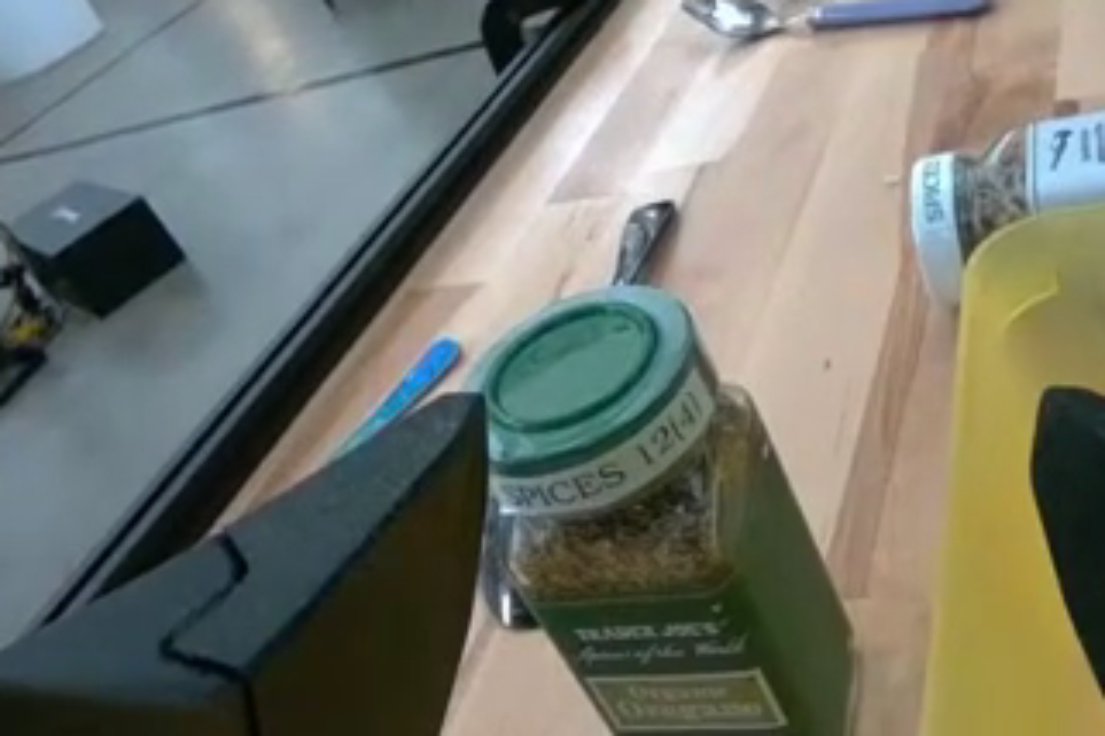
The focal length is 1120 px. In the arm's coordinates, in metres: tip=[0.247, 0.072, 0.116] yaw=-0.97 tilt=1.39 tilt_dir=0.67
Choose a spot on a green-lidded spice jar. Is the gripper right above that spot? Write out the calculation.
Green-lidded spice jar: pixel (652, 541)
Spot straight below the gripper: below the picture
Offset right in the picture: about -0.038 m
Offset up in the picture: about 0.055 m
Picture right, in the arm's axes = (cos(yaw), sin(yaw)) = (cos(-0.97), sin(-0.97)) = (0.565, -0.825)
Picture up, in the arm's axes = (-sin(yaw), cos(yaw)) = (0.825, 0.565)
Move = offset right * picture right + offset up * picture up = -0.038 * (0.565, -0.825) + 0.055 * (0.825, 0.565) = (0.024, 0.062) m
New position = tip + move = (0.247, 0.072) + (0.024, 0.062) = (0.271, 0.134) m
Distance to move = sqrt(0.024^2 + 0.062^2) = 0.066 m
Lined up (within 0.02 m)? 0.066 >= 0.02, so no
